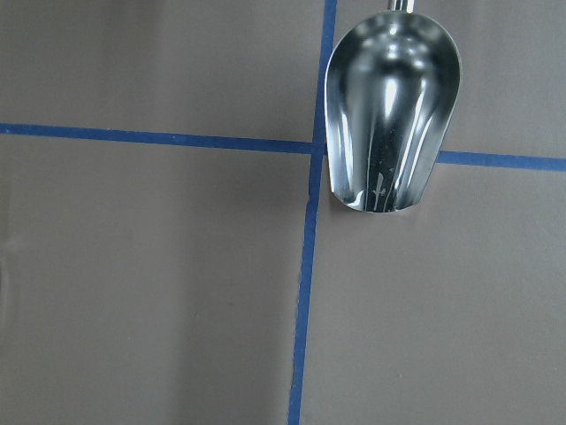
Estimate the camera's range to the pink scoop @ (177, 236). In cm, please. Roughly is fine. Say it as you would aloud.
not found
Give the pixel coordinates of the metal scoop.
(393, 110)
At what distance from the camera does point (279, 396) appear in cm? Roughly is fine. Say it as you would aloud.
thirty-five centimetres
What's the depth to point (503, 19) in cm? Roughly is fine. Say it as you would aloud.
thirty-three centimetres
